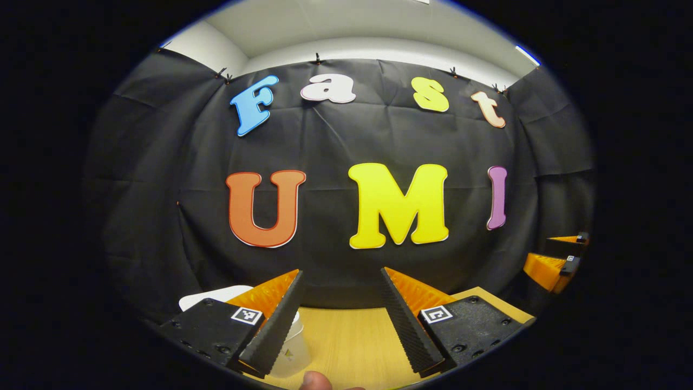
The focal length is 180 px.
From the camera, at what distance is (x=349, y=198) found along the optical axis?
54.9cm

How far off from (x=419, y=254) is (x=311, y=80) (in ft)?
3.086

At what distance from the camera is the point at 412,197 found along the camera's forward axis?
53.6cm

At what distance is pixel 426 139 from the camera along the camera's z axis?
56.5 cm

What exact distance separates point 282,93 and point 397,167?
2.048 feet

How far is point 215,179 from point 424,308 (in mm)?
758

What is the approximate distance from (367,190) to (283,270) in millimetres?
429

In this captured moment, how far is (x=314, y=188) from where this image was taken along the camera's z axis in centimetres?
55.9

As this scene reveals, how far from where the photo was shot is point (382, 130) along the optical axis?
0.577 metres

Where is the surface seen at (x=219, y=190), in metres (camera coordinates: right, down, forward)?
(-0.496, -0.037, 0.549)

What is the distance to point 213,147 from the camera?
0.559 metres

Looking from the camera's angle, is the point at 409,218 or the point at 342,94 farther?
the point at 342,94

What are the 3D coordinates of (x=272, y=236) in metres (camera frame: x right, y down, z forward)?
(-0.250, 0.146, 0.543)

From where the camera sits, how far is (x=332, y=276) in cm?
53.5

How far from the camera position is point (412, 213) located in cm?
53.1

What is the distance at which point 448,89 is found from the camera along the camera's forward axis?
1.941ft

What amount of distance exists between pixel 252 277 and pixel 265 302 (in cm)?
60.5

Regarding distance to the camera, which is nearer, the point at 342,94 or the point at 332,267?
the point at 332,267

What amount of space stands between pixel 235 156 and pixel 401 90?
0.787m

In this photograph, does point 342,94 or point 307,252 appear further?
point 342,94

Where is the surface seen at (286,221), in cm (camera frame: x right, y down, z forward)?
(-19.9, 8.5, 54.9)
